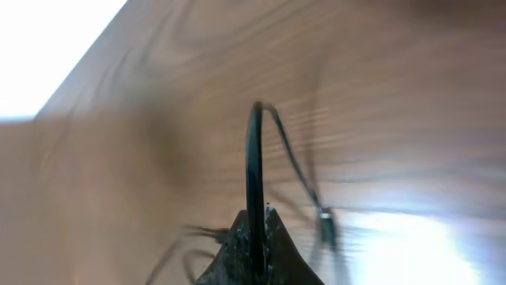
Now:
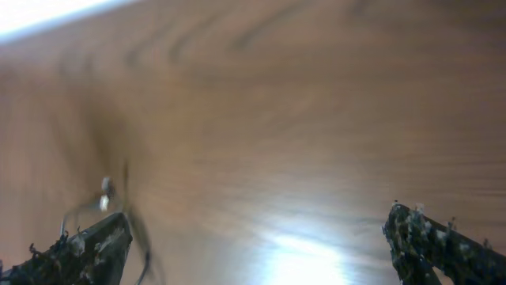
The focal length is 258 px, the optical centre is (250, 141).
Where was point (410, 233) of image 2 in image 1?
on the gripper
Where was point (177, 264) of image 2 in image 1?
hidden
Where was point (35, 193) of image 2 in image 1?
[107, 227]
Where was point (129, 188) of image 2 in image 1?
[173, 201]
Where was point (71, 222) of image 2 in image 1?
[138, 248]
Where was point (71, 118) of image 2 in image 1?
[112, 147]
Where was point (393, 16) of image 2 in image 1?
out of view
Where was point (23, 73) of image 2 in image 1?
[71, 120]
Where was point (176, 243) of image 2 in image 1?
hidden
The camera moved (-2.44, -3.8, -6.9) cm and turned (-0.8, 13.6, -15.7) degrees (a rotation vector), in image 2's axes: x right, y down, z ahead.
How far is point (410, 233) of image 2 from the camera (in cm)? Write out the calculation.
In image 1: it moves with the camera, so can't triangulate
Depth by eye ~ 7.5 cm
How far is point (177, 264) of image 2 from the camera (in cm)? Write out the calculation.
In image 1: hidden, so can't triangulate
Depth by eye ~ 37.3 cm
